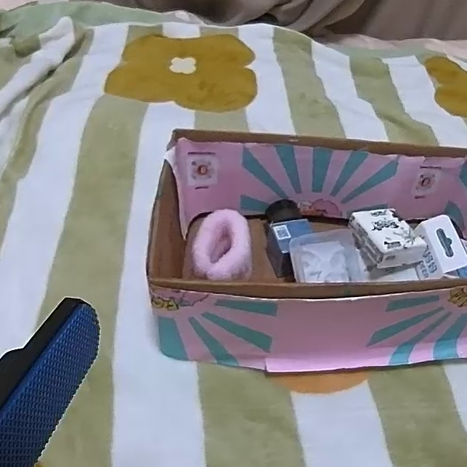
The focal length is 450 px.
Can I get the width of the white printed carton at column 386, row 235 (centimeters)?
Roughly 5.0 cm.
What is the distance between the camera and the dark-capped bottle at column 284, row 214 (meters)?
Roughly 0.428 m.
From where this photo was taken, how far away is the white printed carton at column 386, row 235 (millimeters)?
Roughly 375 mm.
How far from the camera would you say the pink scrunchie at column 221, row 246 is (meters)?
Roughly 0.367 m.
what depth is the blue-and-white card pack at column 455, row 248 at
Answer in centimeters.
Roughly 36.8 cm.
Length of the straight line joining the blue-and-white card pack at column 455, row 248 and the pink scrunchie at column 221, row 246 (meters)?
Roughly 0.201 m.
